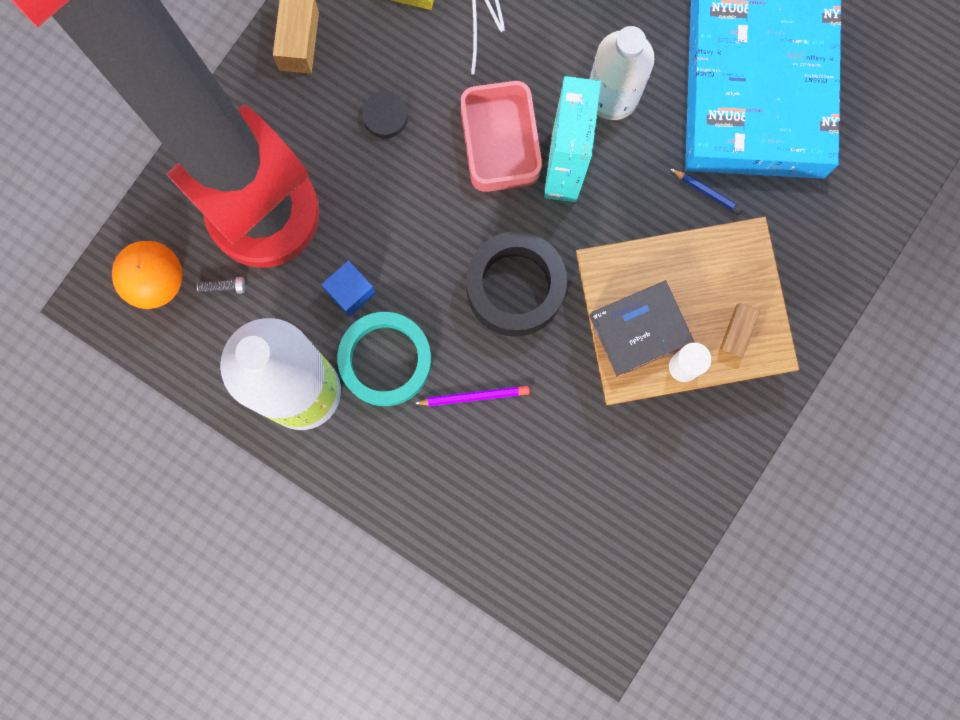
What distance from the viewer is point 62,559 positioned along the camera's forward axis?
82.55 inches

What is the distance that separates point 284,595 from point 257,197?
3.514ft

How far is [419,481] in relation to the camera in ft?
4.399

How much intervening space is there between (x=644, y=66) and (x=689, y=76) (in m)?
0.139

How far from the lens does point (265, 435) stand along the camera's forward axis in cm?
134.6

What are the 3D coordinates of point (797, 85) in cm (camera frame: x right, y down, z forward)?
(35.7, -30.8, 134.6)

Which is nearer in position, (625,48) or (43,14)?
(43,14)

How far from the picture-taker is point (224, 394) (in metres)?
1.352

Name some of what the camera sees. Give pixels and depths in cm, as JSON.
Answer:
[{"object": "block", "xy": [739, 331], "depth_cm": 128.4}]

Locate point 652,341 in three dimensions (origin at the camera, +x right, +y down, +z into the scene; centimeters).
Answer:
(18.3, -2.0, 127.4)

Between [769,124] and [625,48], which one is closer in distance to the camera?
[625,48]

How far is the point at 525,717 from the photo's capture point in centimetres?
206.8

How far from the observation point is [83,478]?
211.6cm

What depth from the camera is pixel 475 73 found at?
1.405 m

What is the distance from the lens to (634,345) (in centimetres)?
127.3

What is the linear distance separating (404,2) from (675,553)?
2.333ft

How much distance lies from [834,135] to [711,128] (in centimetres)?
13.8

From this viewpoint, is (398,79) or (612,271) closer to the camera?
(612,271)
